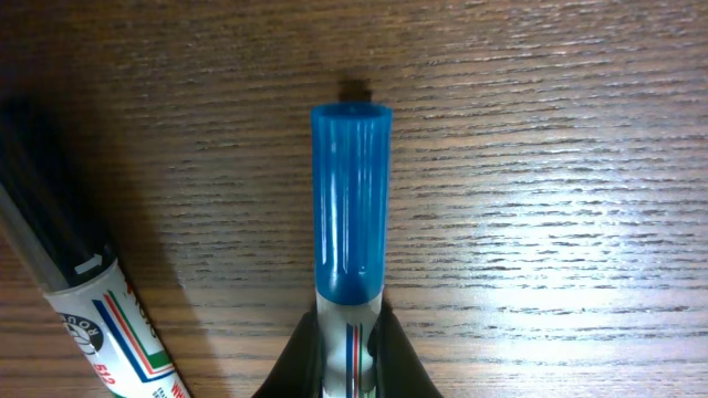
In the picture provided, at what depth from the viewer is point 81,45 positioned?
0.224 ft

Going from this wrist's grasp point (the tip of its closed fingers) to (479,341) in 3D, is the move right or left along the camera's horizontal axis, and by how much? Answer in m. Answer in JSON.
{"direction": "right", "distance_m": 0.036}

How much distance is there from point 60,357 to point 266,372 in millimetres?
65

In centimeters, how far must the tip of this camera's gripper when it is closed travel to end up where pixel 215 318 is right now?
3.8

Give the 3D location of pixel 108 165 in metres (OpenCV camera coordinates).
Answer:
(-0.054, -0.007, 0.079)

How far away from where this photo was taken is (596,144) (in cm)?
7.3

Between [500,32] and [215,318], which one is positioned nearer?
[500,32]

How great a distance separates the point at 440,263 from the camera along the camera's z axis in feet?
0.289

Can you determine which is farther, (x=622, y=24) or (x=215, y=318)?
(x=215, y=318)

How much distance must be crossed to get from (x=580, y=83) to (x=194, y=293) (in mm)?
102

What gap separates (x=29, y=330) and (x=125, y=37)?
9.6 centimetres

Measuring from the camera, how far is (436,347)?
0.333 feet

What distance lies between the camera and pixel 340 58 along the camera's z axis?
0.067m

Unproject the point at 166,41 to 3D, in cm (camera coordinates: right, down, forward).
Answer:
(-3.5, -3.0, 6.7)

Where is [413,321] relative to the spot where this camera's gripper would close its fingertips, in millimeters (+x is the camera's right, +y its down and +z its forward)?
(17, -1, 2)

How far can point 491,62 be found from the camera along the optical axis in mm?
67

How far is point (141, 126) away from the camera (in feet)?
0.247

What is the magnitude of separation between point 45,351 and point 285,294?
0.081m

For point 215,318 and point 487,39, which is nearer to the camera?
point 487,39

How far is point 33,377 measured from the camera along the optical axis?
0.116m

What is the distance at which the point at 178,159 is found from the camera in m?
0.078

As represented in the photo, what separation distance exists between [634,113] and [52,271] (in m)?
0.123

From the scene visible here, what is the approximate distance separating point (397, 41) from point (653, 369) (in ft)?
0.381

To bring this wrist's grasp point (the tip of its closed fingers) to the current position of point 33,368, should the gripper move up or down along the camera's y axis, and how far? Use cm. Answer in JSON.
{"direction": "down", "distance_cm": 2.0}

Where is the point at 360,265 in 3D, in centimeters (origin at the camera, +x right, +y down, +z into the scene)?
(0.2, 1.4, 7.2)
